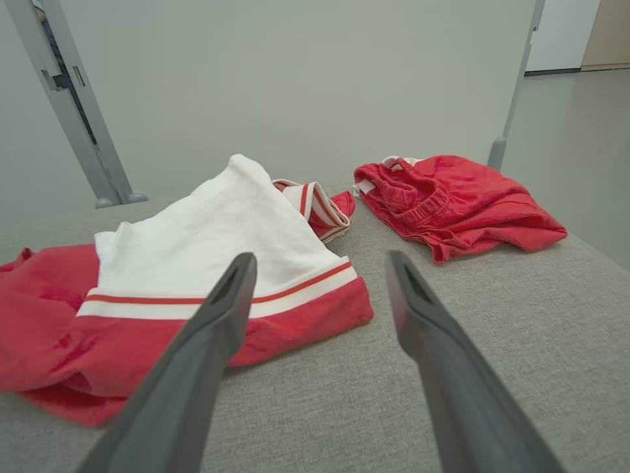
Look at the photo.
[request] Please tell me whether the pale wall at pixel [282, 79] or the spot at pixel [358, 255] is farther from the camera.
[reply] It would be the pale wall at pixel [282, 79].
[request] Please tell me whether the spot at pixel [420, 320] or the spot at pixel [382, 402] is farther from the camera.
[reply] It would be the spot at pixel [382, 402].
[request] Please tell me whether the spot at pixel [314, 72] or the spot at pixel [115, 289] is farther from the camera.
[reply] It would be the spot at pixel [314, 72].
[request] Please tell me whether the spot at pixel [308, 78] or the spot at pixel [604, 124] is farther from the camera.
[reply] It would be the spot at pixel [604, 124].
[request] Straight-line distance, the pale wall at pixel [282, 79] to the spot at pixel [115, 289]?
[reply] They're about 60.2cm apart.
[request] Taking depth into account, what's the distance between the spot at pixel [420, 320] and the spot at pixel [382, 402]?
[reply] approx 12.0cm
